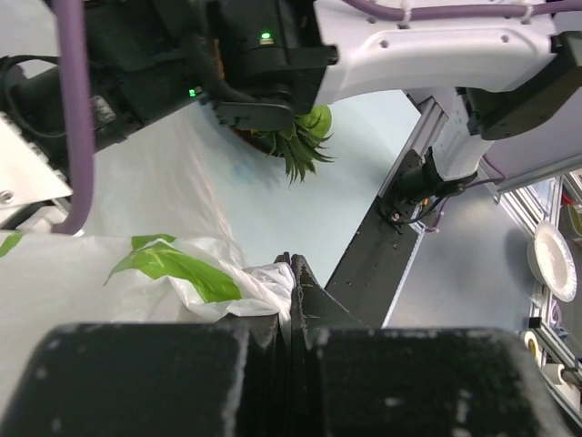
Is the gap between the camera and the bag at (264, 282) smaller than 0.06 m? No.
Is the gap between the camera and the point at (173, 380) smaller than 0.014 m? No.
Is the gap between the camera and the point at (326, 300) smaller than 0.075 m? No.
